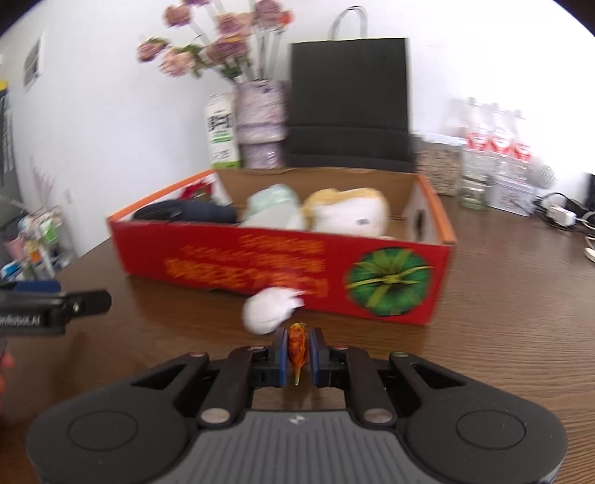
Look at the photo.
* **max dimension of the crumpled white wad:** 4.8 cm
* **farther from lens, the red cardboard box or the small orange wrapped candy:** the red cardboard box
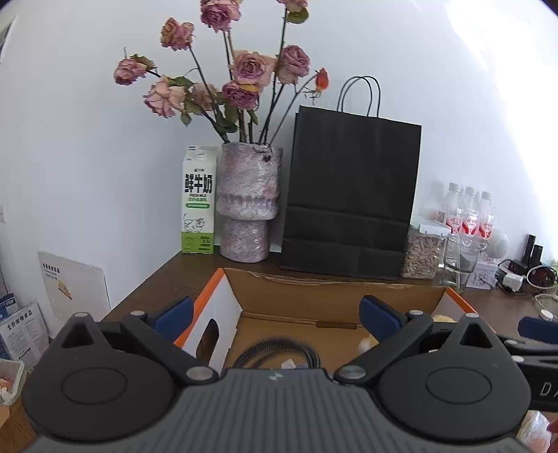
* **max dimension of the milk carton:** 23.6 cm
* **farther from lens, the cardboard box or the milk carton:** the milk carton
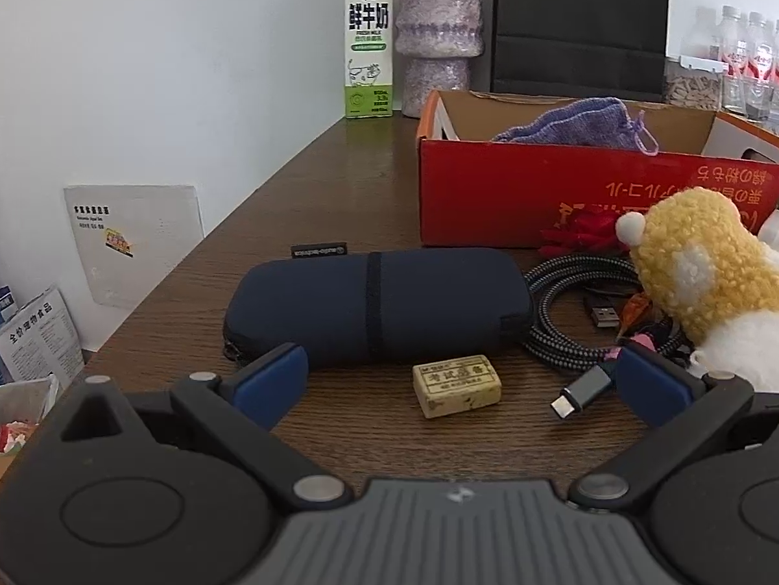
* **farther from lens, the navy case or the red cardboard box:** the red cardboard box
